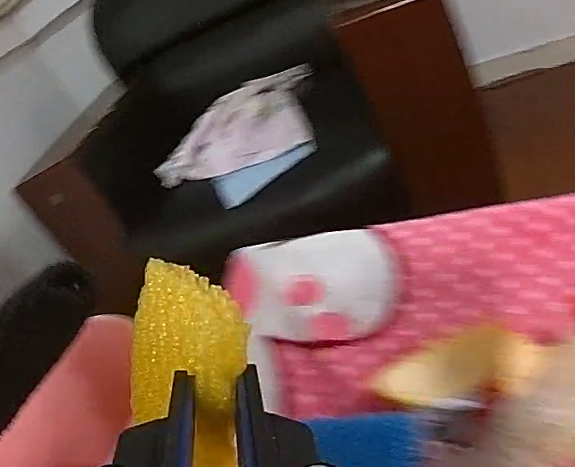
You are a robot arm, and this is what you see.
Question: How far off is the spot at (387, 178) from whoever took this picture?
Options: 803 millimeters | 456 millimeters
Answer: 803 millimeters

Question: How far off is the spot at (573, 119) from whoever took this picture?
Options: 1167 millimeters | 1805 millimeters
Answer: 1167 millimeters

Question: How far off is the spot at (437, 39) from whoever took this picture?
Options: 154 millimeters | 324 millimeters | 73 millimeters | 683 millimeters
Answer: 683 millimeters

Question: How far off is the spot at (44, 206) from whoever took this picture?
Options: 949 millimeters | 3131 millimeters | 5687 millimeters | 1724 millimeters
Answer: 949 millimeters

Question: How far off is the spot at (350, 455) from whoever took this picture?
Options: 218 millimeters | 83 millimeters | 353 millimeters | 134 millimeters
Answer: 218 millimeters

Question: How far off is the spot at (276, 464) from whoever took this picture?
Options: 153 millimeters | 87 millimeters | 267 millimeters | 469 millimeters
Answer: 87 millimeters

